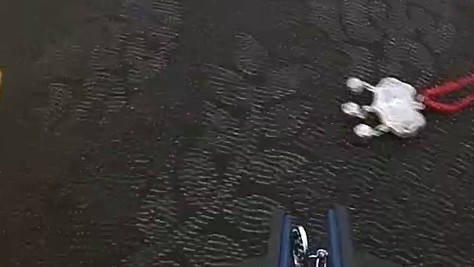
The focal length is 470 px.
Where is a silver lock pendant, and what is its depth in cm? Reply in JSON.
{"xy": [389, 105], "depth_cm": 22.3}
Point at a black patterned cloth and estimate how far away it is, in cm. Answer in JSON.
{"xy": [179, 100], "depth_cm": 23.2}
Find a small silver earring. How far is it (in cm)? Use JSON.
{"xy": [306, 261], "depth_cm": 18.5}
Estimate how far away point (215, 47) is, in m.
0.253
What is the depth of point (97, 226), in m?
0.190
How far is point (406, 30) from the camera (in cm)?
26.3
